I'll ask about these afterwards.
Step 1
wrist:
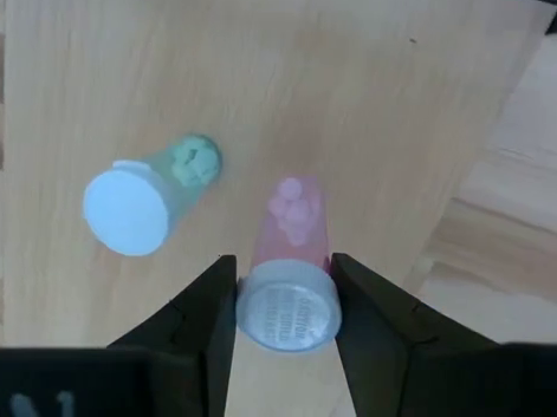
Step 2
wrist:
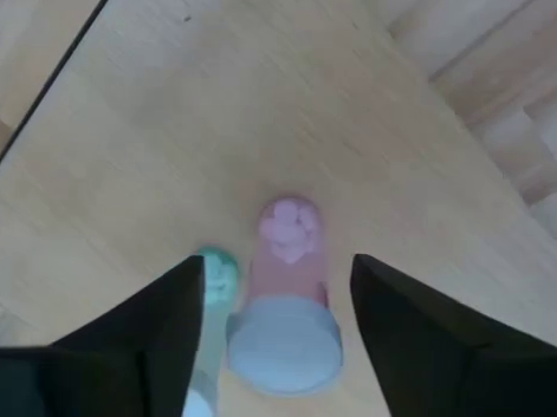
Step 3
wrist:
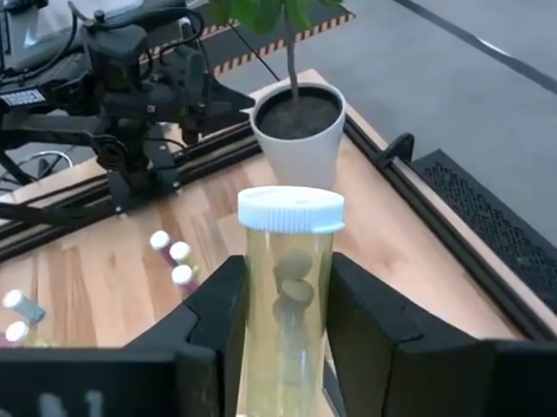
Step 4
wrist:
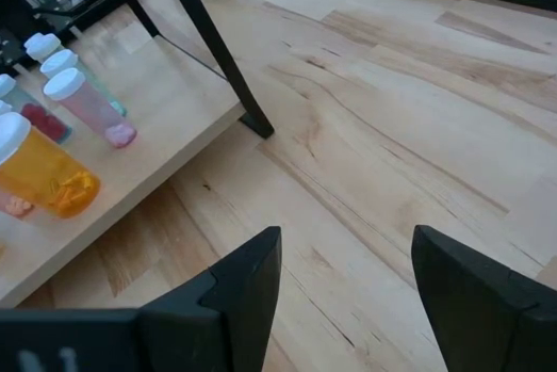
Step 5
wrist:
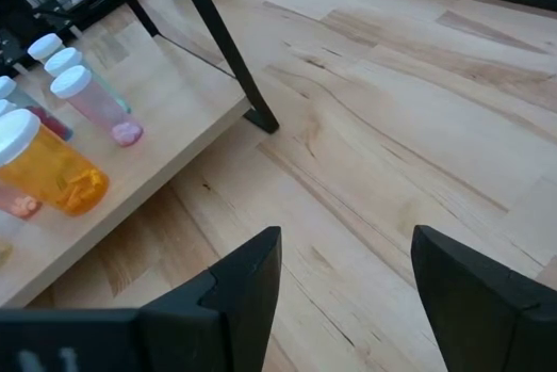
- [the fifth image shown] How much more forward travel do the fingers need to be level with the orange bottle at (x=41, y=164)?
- 112 mm
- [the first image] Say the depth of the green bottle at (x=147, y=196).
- 104 mm
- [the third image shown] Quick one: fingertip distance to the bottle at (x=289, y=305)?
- 16 mm
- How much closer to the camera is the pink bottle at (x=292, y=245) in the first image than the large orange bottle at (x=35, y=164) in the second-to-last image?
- 116 mm
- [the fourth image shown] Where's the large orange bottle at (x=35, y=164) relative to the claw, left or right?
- left
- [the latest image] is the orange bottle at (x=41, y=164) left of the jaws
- yep
